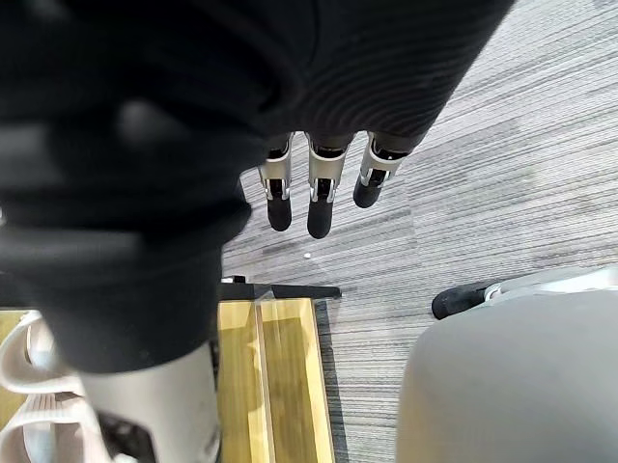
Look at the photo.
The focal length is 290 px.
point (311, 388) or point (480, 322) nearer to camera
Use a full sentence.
Weighing point (311, 388) against point (480, 322) for camera distance, the nearer is point (480, 322).
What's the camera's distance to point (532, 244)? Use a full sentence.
The z-distance from the camera to point (532, 244) is 48.0 centimetres.
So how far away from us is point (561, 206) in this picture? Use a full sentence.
The image puts point (561, 206) at a depth of 46.7 centimetres.
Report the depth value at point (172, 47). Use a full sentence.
The z-distance from the camera to point (172, 47) is 3.6 centimetres.
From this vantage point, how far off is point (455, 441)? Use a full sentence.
Point (455, 441) has a depth from the camera of 9.0 centimetres.
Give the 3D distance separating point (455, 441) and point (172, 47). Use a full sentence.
The distance from point (455, 441) to point (172, 47) is 12.1 centimetres.
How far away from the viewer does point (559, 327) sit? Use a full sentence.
From the viewpoint of this photo, point (559, 327) is 11.4 centimetres away.
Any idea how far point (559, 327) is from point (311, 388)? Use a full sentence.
Going straight from point (559, 327) to point (311, 388) covers 50.8 centimetres.
